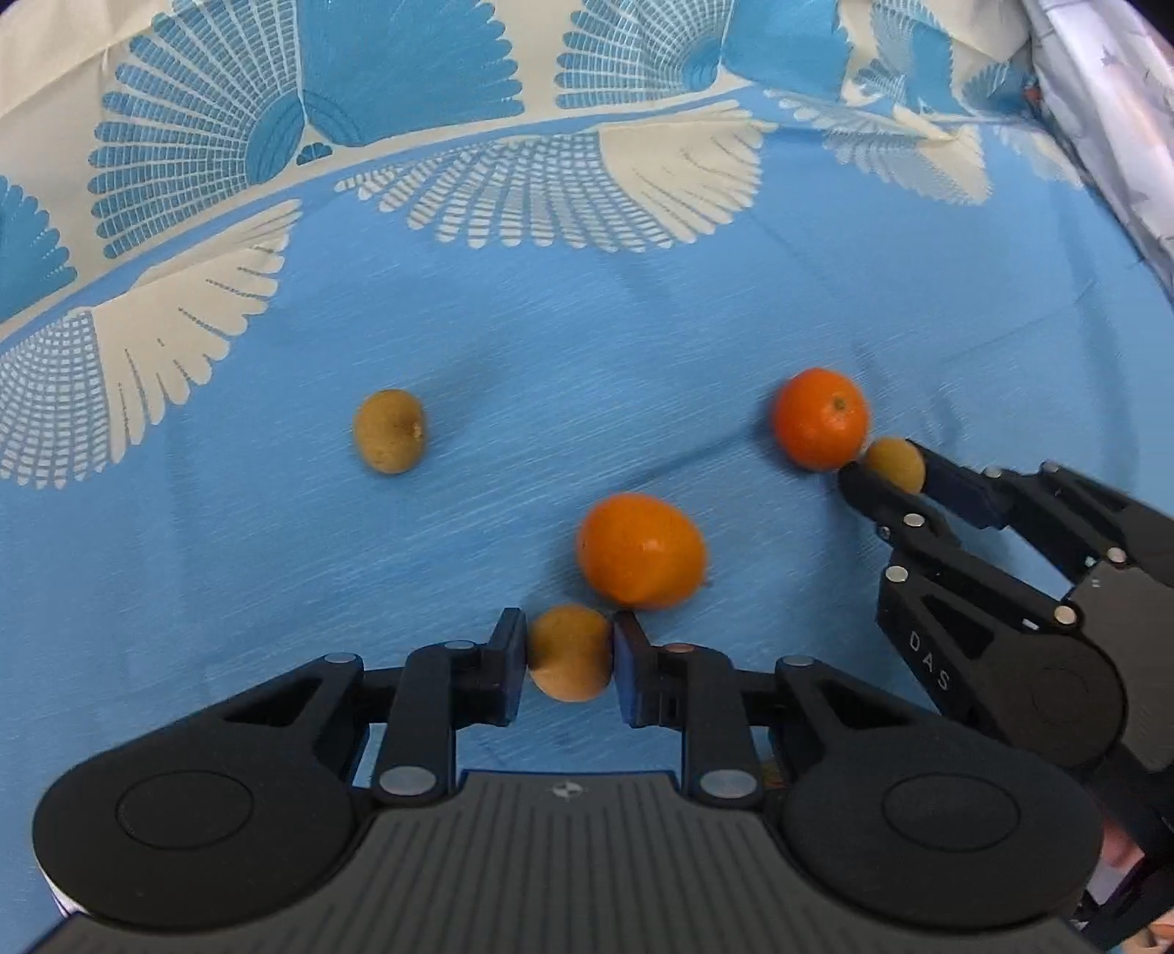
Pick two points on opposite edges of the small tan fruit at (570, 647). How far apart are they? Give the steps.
Physical span ≈ 2.7 cm
Opposite edges: (570, 603), (570, 702)
Apparent span = 702 − 603 = 99 px
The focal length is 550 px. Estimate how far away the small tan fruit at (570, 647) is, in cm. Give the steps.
Depth = focal length × physical span ÷ apparent span = 550 × 2.7 ÷ 99 = 15.0 cm
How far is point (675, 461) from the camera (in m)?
0.193
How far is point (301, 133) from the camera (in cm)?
23.8
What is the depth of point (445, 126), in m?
0.276
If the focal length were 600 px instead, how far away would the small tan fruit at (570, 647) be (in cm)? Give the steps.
Depth = focal length × physical span ÷ apparent span = 600 × 2.7 ÷ 99 = 16.4 cm
